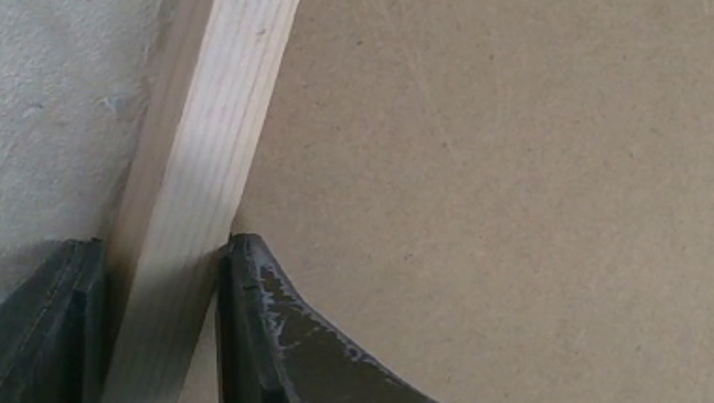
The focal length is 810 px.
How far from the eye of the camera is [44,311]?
99 mm

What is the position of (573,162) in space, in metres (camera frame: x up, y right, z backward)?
(0.009, 0.046, -0.190)

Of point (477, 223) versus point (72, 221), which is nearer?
point (72, 221)

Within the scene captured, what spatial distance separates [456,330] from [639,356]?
0.173ft

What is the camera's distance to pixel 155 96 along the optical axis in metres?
0.143

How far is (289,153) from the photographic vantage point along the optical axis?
0.159m

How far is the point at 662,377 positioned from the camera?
0.219m

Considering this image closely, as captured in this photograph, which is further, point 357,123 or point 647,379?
point 647,379

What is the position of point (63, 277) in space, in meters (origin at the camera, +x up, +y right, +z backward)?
(-0.011, -0.043, -0.114)

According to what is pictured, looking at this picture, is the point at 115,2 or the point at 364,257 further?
the point at 364,257

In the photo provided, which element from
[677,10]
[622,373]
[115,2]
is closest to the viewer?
[115,2]

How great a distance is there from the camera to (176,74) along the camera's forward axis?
0.140 m

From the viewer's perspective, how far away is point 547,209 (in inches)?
7.50

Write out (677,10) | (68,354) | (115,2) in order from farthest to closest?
(677,10) → (115,2) → (68,354)

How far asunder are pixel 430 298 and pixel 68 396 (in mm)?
99

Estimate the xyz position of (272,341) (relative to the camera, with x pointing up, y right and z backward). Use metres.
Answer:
(-0.016, -0.010, -0.095)

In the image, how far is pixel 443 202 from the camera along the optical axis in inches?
7.03

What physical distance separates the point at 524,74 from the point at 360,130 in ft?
0.127

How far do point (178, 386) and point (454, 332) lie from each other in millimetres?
66

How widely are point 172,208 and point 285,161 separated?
2.8 cm

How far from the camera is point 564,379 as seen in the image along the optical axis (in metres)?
0.206

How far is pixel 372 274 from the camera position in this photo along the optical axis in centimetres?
17.6

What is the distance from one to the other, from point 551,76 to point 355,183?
0.161 feet
